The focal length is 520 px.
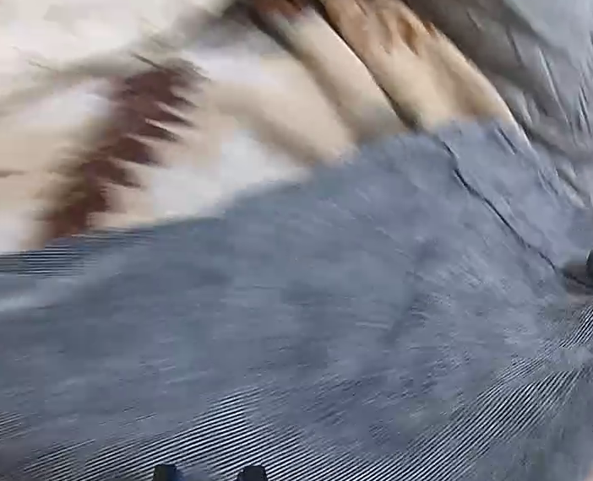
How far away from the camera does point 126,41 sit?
11.87 inches

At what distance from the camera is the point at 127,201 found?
9.00 inches

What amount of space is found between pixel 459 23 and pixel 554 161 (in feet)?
0.42

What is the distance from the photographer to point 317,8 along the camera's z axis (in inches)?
15.13

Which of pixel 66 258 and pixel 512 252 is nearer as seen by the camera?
pixel 66 258

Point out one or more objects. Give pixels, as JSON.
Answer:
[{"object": "faded blue-grey denim pants", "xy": [193, 359]}]

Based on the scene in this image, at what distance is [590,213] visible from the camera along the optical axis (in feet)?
0.95

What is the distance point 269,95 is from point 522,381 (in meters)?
0.22

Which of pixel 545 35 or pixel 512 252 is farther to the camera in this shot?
pixel 545 35

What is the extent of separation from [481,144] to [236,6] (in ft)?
0.63

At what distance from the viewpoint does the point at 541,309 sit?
0.22 meters

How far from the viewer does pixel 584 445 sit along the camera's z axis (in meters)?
0.16

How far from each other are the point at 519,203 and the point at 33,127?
265mm

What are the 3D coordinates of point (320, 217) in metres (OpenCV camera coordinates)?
(0.011, -0.010, 0.225)

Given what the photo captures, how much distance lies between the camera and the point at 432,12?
0.37m

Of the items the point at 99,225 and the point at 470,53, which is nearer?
the point at 99,225

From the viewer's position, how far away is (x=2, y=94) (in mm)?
250

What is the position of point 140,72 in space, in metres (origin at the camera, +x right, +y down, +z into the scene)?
(-0.091, -0.108, 0.301)
